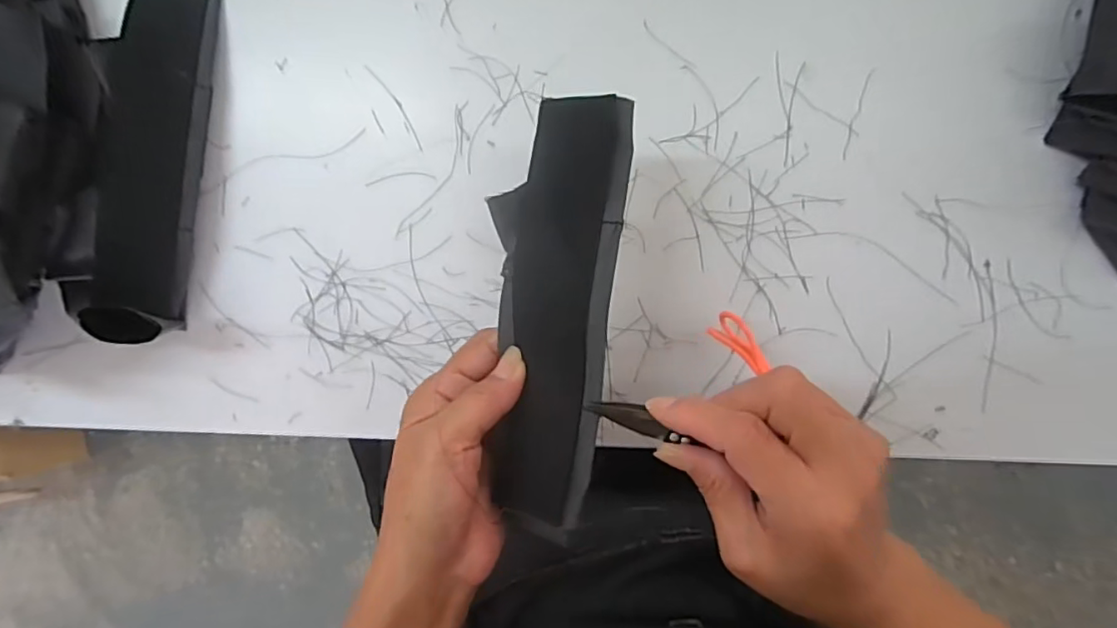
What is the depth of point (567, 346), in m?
0.246
